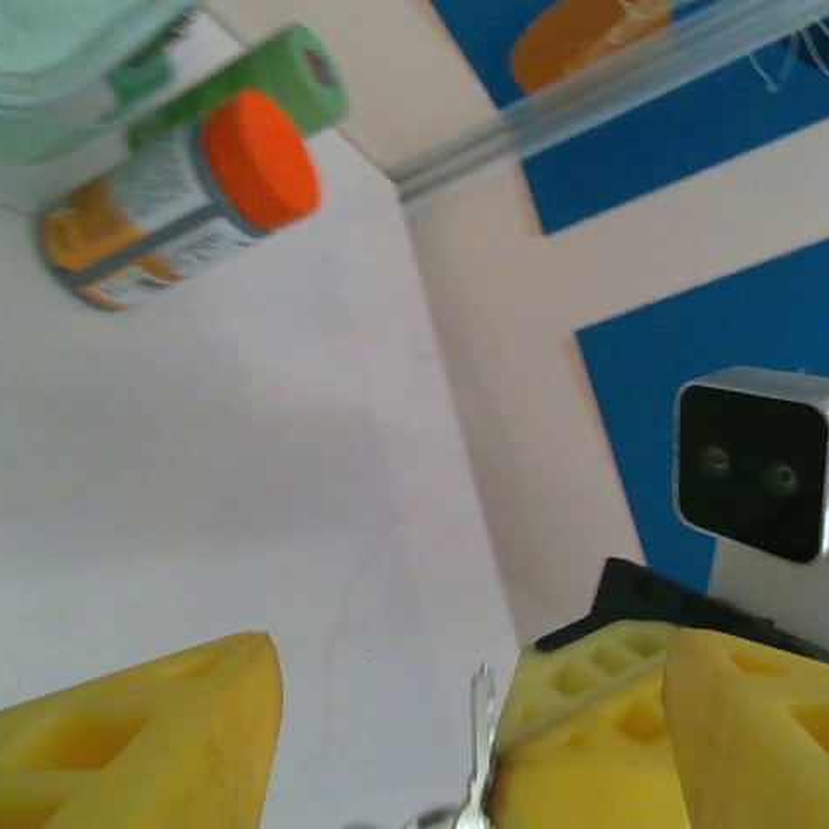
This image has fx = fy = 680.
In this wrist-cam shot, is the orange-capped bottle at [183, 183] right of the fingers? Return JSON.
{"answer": false}
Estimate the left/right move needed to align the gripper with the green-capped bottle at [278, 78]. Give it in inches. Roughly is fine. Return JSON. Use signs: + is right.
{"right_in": -4}
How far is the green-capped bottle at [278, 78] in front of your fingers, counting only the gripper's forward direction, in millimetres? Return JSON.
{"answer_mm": 289}
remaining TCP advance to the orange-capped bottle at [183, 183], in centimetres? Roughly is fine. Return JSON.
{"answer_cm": 20}
